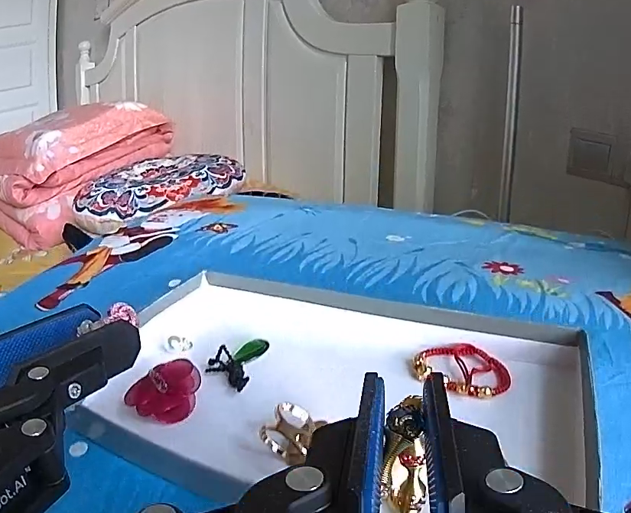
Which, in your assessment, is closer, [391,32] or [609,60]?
[609,60]

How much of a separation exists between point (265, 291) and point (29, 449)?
28.0cm

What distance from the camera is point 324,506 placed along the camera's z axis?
74mm

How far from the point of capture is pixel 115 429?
0.716 feet

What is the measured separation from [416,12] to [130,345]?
84.2 cm

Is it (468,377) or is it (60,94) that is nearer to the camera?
(468,377)

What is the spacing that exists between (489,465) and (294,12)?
3.608 feet

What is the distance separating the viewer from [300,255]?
0.493m

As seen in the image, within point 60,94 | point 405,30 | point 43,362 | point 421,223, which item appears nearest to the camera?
point 43,362

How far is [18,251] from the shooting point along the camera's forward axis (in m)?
1.086

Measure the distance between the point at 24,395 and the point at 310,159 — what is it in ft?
3.339

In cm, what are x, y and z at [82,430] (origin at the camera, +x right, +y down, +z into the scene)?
(-14.2, 9.9, 24.3)

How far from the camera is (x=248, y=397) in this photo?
10.95 inches

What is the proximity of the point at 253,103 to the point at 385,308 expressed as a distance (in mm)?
949

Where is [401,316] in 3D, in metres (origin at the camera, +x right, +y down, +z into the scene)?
(0.059, 0.041, 0.321)

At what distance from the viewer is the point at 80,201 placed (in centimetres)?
87.7

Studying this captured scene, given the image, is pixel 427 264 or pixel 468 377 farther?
pixel 427 264

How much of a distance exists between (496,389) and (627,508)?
111mm

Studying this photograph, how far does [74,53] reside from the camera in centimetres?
185.2

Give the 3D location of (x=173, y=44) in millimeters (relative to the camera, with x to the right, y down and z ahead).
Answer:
(-453, -634, 1288)

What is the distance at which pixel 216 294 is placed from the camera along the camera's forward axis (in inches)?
14.85

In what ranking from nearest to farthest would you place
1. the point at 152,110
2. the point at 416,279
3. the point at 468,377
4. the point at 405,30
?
the point at 468,377 < the point at 416,279 < the point at 405,30 < the point at 152,110

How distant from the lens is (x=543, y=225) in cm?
83.0
